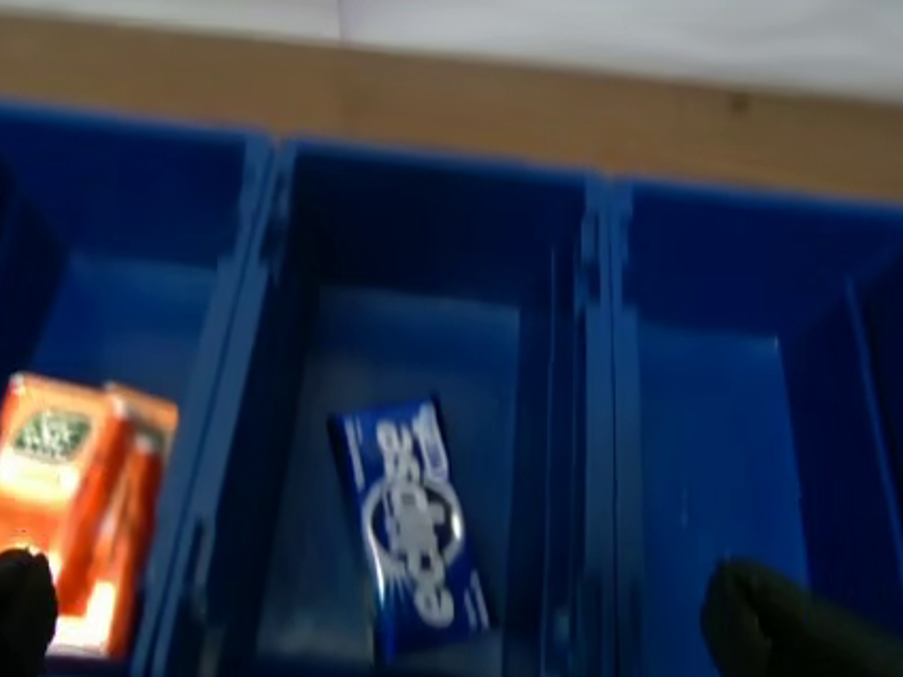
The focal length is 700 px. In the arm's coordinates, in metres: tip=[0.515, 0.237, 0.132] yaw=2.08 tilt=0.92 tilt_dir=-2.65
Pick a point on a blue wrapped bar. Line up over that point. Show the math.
Blue wrapped bar: pixel (412, 526)
Going straight down, the gripper lands at: (377, 608)
Gap right in the picture ≈ 0.010 m
Gap up in the picture ≈ 0.024 m
Picture right, in the arm's axes = (cos(yaw), sin(yaw)) = (cos(2.08), sin(2.08)) = (-0.487, 0.873)
Picture up, in the arm's axes = (-sin(yaw), cos(yaw)) = (-0.873, -0.487)
Move = gap right × picture right + gap up × picture up = 0.010 × (-0.487, 0.873) + 0.024 × (-0.873, -0.487) = (-0.026, -0.003) m
New position = tip + move = (0.515, 0.237) + (-0.026, -0.003) = (0.489, 0.234) m
Distance to move = √((-0.026)² + (-0.003)²) = 0.026 m
Lined up before moving (within 0.02 m)? 0.026 ≥ 0.02, so no
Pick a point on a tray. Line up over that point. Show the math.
Tray: pixel (603, 273)
Going straight down, the gripper lands at: (377, 608)
Gap right in the picture ≈ 0.060 m
Gap up in the picture ≈ 0.085 m
Picture right, in the arm's axes = (cos(yaw), sin(yaw)) = (cos(2.08), sin(2.08)) = (-0.487, 0.873)
Picture up, in the arm's axes = (-sin(yaw), cos(yaw)) = (-0.873, -0.487)
Move = gap right × picture right + gap up × picture up = 0.060 × (-0.487, 0.873) + 0.085 × (-0.873, -0.487) = (-0.103, 0.011) m
New position = tip + move = (0.515, 0.237) + (-0.103, 0.011) = (0.412, 0.248) m
Distance to move = √((-0.103)² + 0.011²) = 0.104 m
Lined up before moving (within 0.02 m)? 0.104 ≥ 0.02, so no
